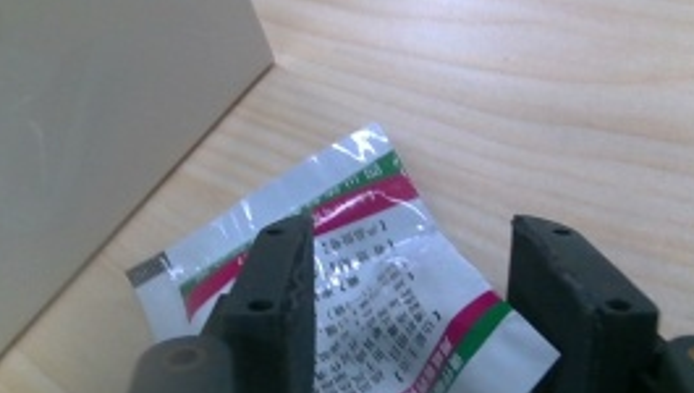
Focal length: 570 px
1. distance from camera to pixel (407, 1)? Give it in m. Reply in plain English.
Close to 0.186 m.
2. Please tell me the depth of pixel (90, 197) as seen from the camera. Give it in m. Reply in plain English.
Looks like 0.142 m.
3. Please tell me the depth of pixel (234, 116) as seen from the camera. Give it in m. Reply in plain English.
Somewhere near 0.172 m.
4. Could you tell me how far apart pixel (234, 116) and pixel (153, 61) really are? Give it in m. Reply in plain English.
About 0.032 m apart.
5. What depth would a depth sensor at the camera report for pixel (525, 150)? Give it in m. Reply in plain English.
0.141 m from the camera.
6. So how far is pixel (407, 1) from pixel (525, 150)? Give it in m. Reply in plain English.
0.073 m or so.
